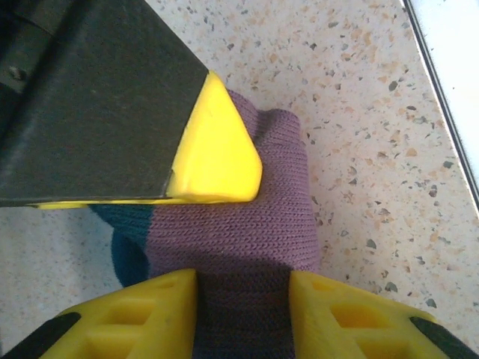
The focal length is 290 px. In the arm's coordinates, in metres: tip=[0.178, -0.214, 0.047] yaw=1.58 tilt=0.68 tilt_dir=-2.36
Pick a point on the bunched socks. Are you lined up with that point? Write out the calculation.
Bunched socks: pixel (258, 235)
Going straight down, the gripper lands at: (243, 286)
Gap right in the image ≈ 0.005 m
Gap up in the image ≈ 0.017 m
Image right, in the arm's axes = (cos(yaw), sin(yaw)) = (cos(1.58), sin(1.58)) = (-0.009, 1.000)
Image up, in the arm's axes = (-sin(yaw), cos(yaw)) = (-1.000, -0.009)
Move = gap right · image right + gap up · image up = 0.005 · (-0.009, 1.000) + 0.017 · (-1.000, -0.009) = (-0.017, 0.005) m
New position = tip + move = (0.178, -0.214) + (-0.017, 0.005) = (0.161, -0.209) m
Length of the move = √((-0.017)² + 0.005²) = 0.018 m
Lined up (within 0.02 m)? 0.018 < 0.02, so yes
